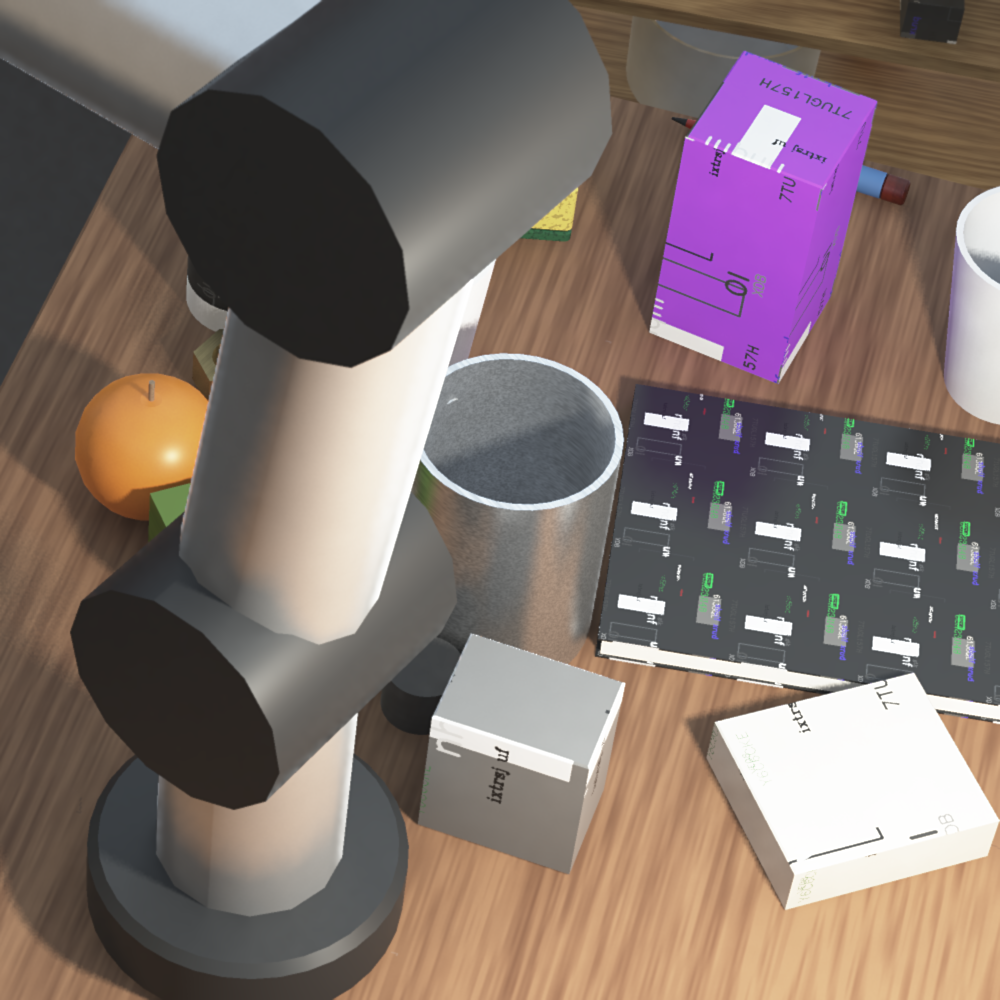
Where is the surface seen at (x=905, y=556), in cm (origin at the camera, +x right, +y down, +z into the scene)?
(17.2, 2.4, 145.6)

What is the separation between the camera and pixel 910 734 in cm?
137.3

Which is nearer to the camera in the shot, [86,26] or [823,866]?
[86,26]

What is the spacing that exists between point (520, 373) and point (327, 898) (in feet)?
0.772

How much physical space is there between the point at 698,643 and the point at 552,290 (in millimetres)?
222

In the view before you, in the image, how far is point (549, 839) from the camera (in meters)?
1.328

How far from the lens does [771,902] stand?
52.82 inches

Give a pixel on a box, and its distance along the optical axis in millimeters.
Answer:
[851, 790], 1351 millimeters

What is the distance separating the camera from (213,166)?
98.3 cm

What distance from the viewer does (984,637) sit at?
1429mm

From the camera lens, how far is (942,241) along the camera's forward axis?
160.8 cm

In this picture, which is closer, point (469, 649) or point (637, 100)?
point (469, 649)

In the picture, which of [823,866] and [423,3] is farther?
[823,866]

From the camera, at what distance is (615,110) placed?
1.648 meters

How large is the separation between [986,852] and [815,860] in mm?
81

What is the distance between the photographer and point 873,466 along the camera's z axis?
148.9 centimetres

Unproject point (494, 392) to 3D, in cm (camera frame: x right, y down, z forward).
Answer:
(-0.2, -4.3, 138.8)

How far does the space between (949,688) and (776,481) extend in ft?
0.419
